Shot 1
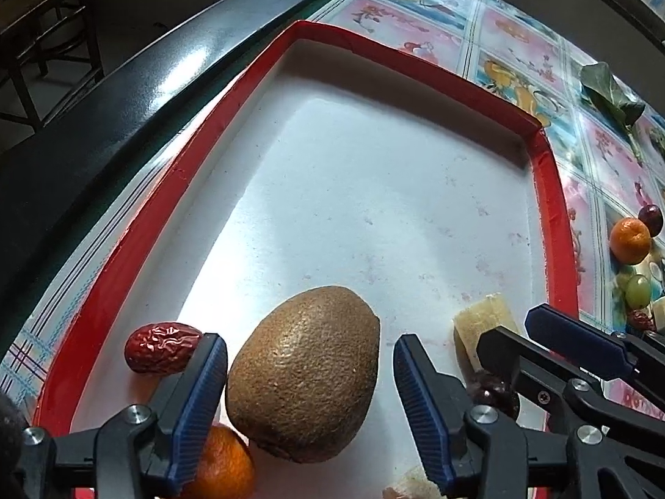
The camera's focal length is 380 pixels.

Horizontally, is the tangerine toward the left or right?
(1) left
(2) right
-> 1
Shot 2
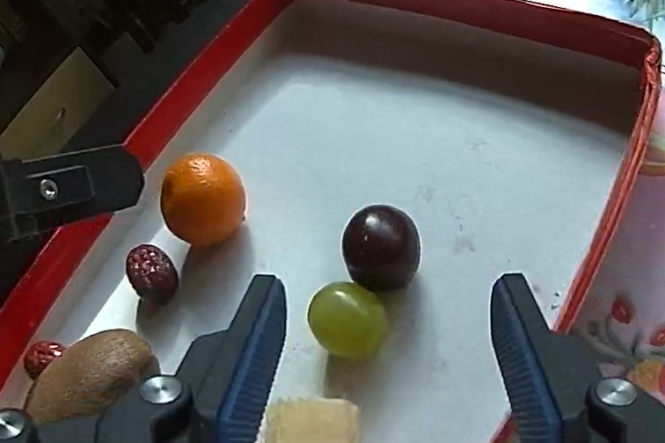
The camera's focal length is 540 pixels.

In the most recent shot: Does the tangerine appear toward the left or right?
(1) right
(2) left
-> 2
